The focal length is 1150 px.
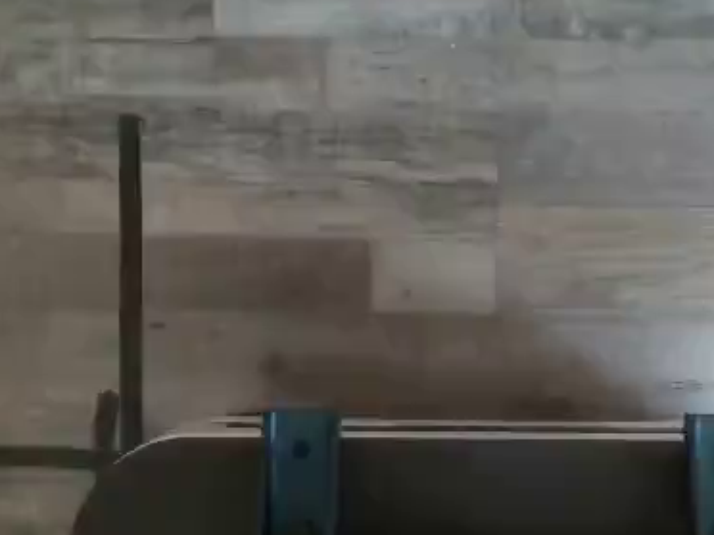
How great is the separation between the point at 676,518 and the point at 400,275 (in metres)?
0.417

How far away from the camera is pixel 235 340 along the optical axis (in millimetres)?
1009

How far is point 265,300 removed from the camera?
1007 mm

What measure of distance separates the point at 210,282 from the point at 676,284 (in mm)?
402

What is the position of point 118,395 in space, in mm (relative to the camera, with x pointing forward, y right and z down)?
(1019, -206, 111)

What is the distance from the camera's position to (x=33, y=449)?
102.6cm

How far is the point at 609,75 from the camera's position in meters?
0.978

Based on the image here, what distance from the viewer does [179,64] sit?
1.013 m

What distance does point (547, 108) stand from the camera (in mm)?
983

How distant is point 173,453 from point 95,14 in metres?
0.496

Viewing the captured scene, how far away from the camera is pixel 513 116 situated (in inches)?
38.78

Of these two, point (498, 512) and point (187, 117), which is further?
point (187, 117)

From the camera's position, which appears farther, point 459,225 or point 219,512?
point 459,225

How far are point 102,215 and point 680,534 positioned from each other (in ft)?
1.944

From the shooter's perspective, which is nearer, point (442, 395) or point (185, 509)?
point (185, 509)

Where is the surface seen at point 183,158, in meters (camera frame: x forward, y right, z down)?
(1.013, -0.150, -0.095)

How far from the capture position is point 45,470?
102.5cm

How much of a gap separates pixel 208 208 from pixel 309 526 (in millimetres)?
457

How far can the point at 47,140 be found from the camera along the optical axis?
1.024 metres

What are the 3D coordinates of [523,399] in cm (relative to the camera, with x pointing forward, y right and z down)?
(98.7, 14.3, 11.4)

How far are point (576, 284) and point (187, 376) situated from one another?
0.346m
